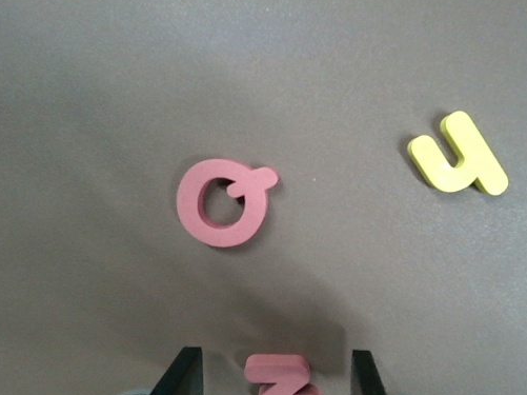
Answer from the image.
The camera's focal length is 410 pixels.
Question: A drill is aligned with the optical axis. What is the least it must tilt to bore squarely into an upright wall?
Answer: About 82 deg

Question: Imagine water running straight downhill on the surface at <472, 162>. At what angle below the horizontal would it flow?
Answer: About 1 deg

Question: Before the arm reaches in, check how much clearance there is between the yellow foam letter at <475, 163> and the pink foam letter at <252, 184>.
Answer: About 4.7 centimeters

